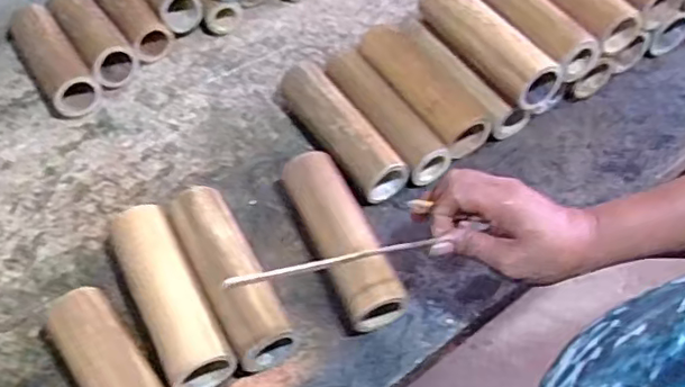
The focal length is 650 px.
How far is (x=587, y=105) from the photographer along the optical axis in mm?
732

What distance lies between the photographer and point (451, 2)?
2.303 ft

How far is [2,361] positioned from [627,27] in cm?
70.4

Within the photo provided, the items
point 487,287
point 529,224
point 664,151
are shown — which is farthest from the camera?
point 664,151

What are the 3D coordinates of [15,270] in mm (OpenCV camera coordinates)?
(-330, 78, 654)

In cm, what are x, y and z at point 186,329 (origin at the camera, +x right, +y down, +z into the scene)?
(-13.2, 11.5, 55.2)

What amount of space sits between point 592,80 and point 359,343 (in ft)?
1.30

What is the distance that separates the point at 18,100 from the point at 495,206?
613 mm

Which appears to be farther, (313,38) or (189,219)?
(313,38)

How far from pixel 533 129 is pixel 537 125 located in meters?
0.01

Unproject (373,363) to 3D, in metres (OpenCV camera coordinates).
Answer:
(0.027, 0.151, 0.576)

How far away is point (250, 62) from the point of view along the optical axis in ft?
2.69

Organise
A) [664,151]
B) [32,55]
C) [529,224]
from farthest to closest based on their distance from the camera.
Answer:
[32,55], [664,151], [529,224]

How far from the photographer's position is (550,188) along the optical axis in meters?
0.67

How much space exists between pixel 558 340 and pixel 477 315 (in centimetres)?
58.7

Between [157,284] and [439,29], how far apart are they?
0.40 m

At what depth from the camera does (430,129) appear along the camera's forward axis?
667 mm

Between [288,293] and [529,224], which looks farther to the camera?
[288,293]

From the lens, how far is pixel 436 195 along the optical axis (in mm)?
527

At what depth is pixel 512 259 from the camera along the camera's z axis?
49.1 centimetres

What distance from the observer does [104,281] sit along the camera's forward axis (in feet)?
2.12

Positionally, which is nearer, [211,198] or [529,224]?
[529,224]

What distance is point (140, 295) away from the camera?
601 mm
